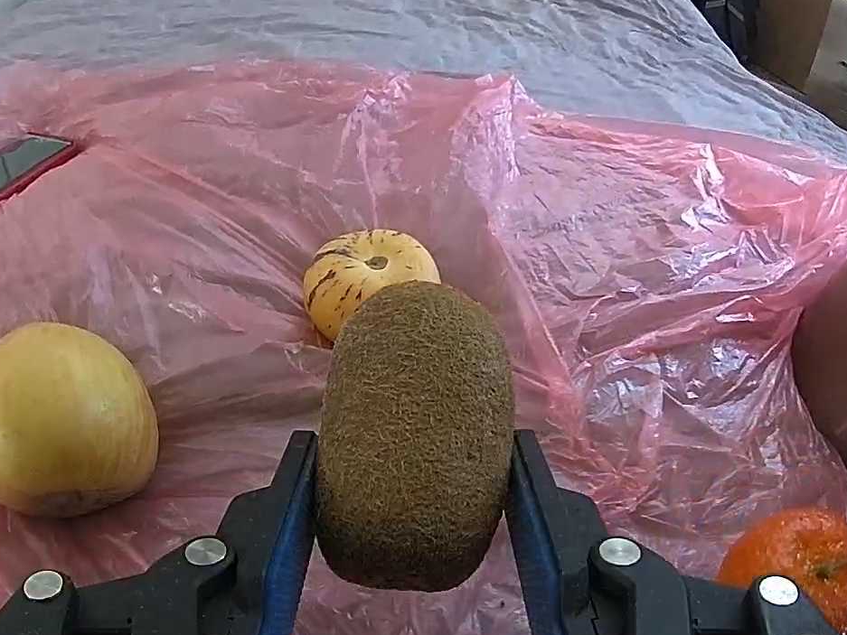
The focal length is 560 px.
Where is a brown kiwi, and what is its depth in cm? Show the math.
Location: (417, 425)
Opposite edges: (321, 425), (511, 447)
Size in pixels = √((511 - 321)² + (447 - 425)²) = 191 px
Actual size ≈ 3.7 cm
Distance = focal length × actual size / size in pixels = 560 × 3.7 / 191 = 10.8 cm
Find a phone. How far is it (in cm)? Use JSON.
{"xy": [10, 168], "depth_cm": 30.6}
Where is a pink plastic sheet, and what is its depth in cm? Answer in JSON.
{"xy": [643, 266], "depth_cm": 25.3}
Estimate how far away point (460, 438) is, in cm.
10.1
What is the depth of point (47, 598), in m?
0.060
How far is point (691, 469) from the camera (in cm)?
18.0
